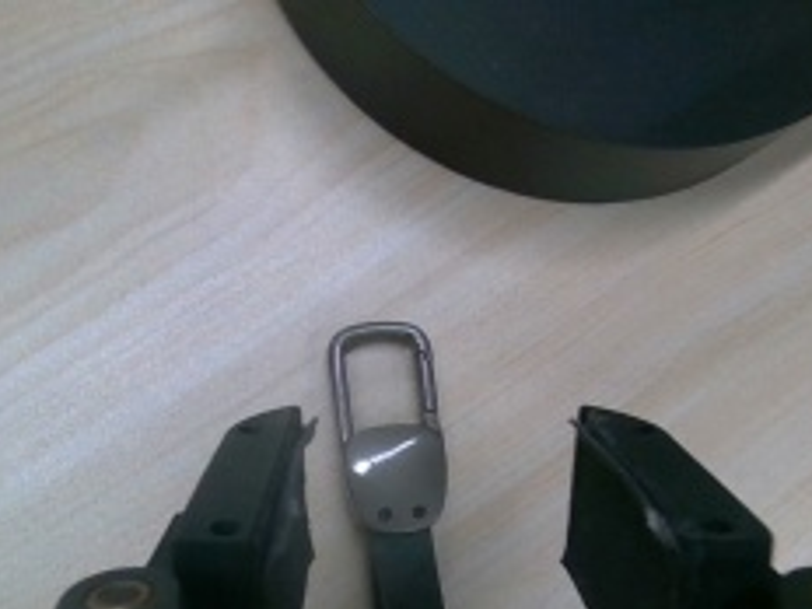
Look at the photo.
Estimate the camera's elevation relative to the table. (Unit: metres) 0.154
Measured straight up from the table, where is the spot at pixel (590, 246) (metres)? 0.000
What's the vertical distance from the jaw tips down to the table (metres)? 0.044
